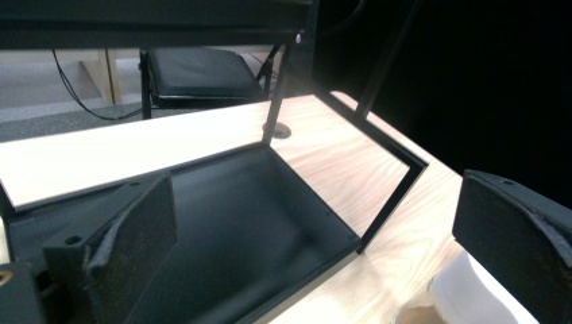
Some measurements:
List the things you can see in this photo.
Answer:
There is a black rack, a pale wooden table, a black chair, a white object at the bottom edge, and dark gripper fingers.
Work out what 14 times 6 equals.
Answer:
84
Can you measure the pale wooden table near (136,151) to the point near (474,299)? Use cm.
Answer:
around 36.5 centimeters
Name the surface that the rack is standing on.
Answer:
It is standing on a table with a light wood-grain top.
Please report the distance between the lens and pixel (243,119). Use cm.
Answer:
around 47.5 centimeters
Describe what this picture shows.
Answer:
A gripper's dark fingers reach toward a black rack with a flat shelf on a light wood table, with a black chair behind it and a dark backdrop to the right.
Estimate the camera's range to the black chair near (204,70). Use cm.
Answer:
around 97.1 centimeters
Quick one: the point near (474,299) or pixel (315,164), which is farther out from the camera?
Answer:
pixel (315,164)
